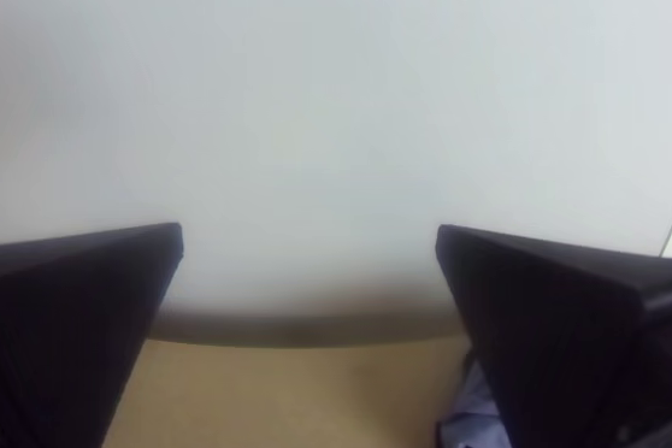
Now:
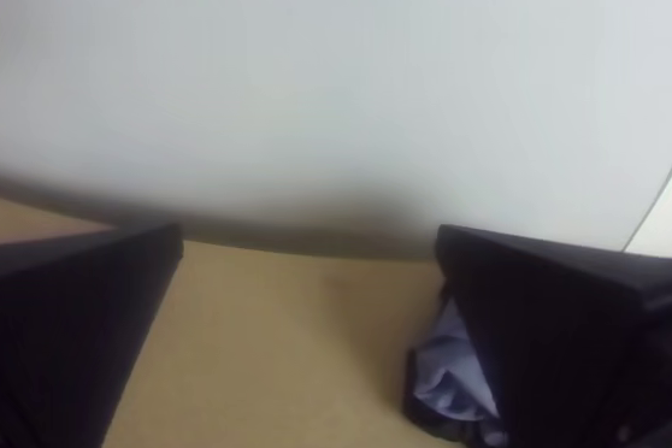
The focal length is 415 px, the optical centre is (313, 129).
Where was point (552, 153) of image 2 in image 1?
[560, 206]
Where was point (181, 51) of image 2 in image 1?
[185, 174]
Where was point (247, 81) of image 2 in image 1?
[252, 194]
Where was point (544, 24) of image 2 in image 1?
[530, 89]
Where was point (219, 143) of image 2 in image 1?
[237, 252]
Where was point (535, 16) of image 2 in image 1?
[518, 83]
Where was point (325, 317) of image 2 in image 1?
[354, 402]
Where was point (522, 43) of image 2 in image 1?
[510, 113]
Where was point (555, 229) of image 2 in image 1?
hidden
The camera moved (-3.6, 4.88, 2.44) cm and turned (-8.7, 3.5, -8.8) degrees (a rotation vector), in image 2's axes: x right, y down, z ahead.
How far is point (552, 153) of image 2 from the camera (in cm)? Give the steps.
Same point in image 1: (560, 206)
Lens distortion: too large to triangulate
Depth by eye ≈ 54.2 cm
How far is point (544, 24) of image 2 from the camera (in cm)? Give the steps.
Same point in image 1: (530, 89)
Lens distortion: too large to triangulate
Depth by eye ≈ 44.3 cm
